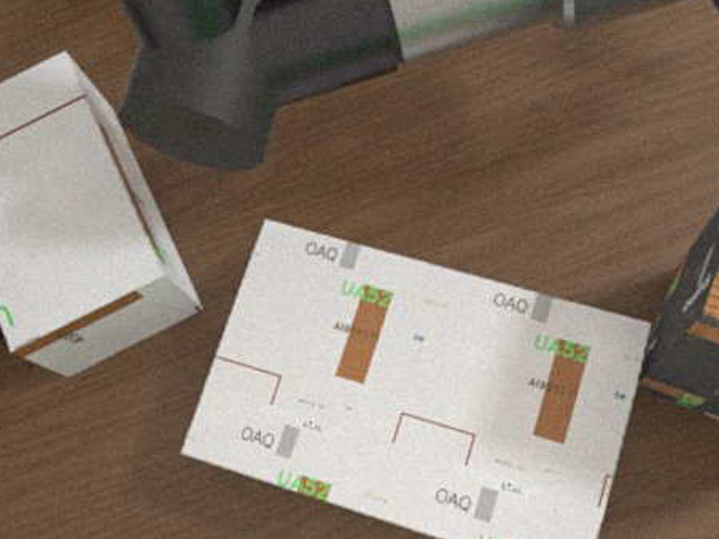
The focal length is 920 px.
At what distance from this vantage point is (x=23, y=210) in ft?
1.40

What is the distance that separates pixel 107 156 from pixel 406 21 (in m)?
0.16

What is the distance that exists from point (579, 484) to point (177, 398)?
19.8cm

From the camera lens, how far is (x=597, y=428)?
0.38 m

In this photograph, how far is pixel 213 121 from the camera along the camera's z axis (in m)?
0.34

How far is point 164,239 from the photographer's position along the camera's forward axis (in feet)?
1.50

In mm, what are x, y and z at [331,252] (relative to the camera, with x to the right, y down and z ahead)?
(-13, -8, 421)

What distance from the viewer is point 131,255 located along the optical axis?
41.2 cm

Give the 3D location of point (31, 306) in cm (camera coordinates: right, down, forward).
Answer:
(-14.7, 1.6, 41.1)

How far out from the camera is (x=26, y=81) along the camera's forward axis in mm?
446

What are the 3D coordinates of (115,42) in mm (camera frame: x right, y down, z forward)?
(-136, -126, 519)

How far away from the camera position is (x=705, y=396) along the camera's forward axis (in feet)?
1.29

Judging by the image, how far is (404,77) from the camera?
1.612ft

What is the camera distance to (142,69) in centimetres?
34.6
